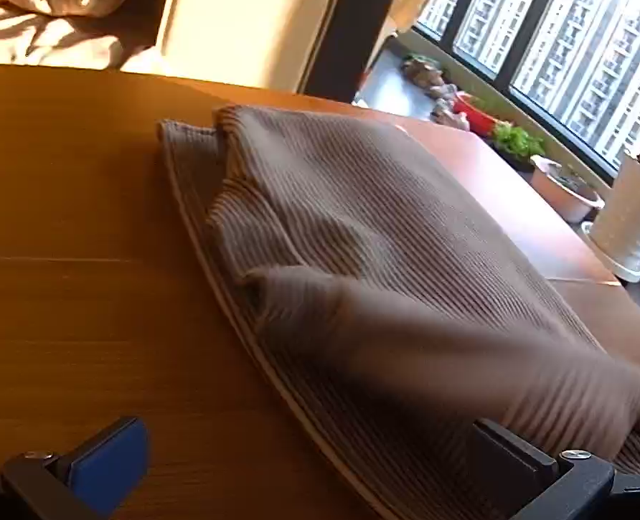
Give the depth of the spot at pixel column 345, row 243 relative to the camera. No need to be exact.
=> Its depth is about 25 centimeters.
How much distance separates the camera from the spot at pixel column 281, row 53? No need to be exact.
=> The depth is 77 centimeters.
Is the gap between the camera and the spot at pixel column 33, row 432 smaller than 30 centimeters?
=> Yes.
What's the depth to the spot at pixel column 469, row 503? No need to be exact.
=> Its depth is about 19 centimeters.
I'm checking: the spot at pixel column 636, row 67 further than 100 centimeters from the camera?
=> Yes.
